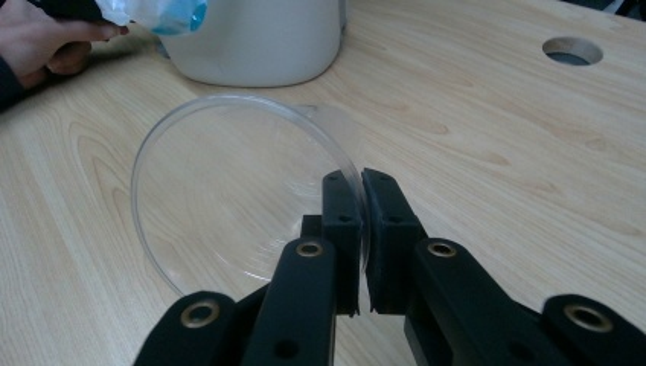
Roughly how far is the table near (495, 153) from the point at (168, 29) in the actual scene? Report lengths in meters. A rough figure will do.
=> 0.27 meters.
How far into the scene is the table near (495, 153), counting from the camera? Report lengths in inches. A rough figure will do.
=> 10 inches.
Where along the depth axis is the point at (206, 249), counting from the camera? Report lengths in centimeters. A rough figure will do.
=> 17 centimeters.
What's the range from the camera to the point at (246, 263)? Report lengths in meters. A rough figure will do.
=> 0.17 meters.
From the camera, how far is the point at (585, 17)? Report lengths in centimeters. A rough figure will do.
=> 34 centimeters.
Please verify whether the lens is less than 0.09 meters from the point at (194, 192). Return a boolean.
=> False
